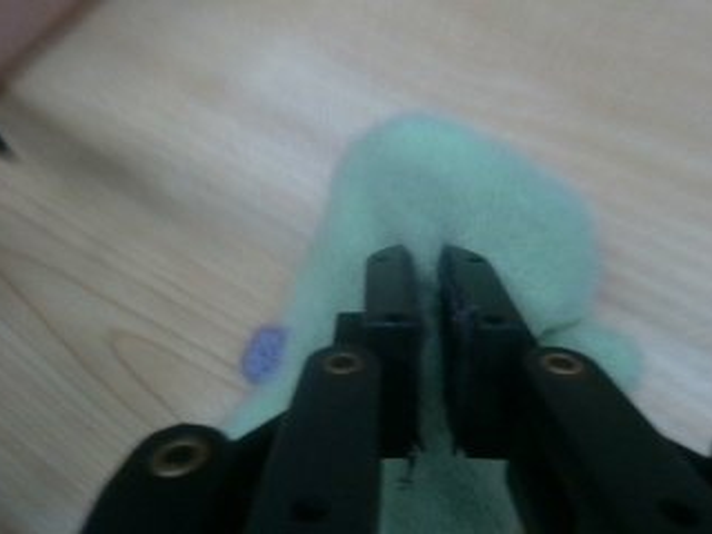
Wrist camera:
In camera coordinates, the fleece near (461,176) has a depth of 114 millimetres.
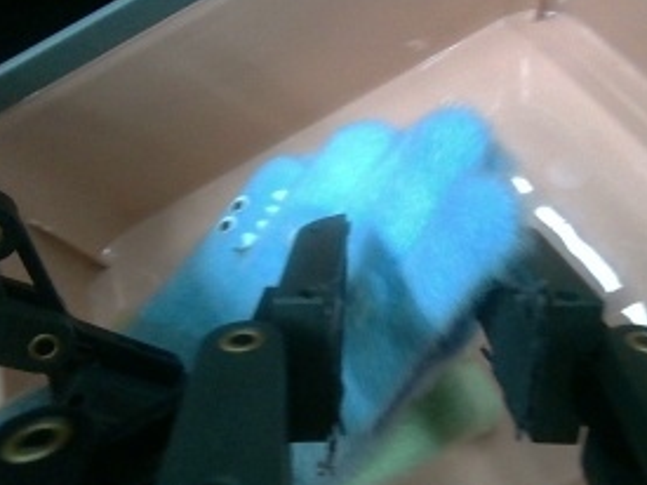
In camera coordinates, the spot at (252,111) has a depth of 212 millimetres.
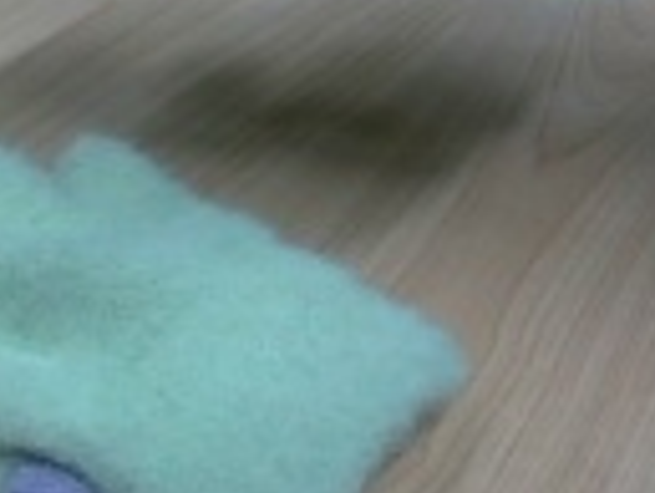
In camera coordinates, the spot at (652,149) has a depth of 263 millimetres.
